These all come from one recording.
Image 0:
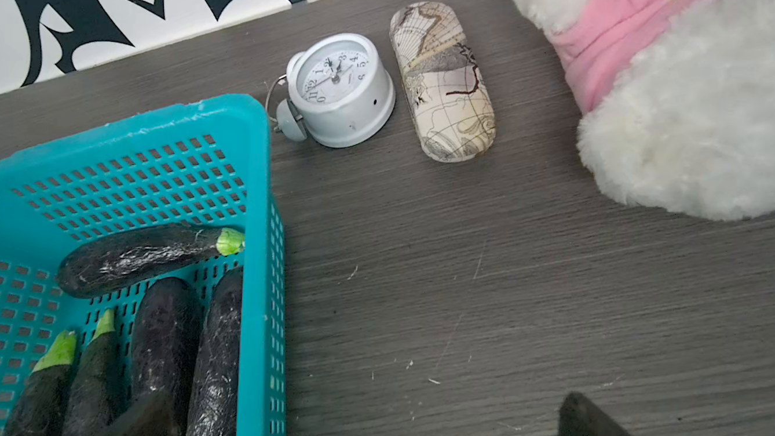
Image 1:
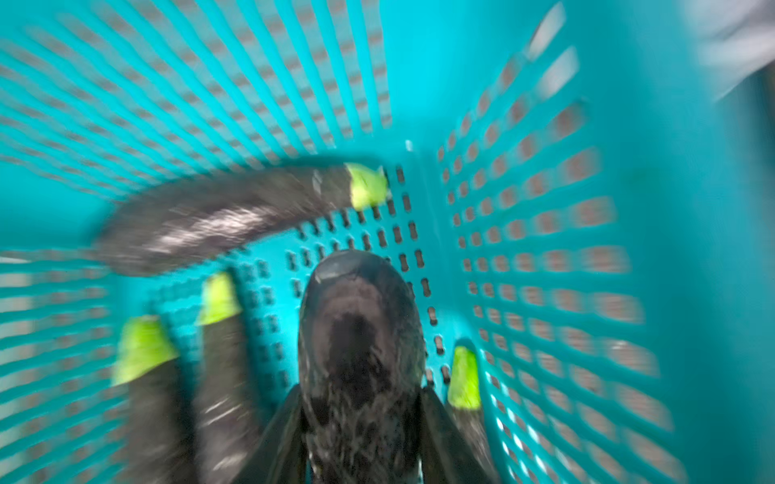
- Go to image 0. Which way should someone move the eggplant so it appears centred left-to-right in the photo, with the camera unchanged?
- Right.
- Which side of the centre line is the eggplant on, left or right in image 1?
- Left.
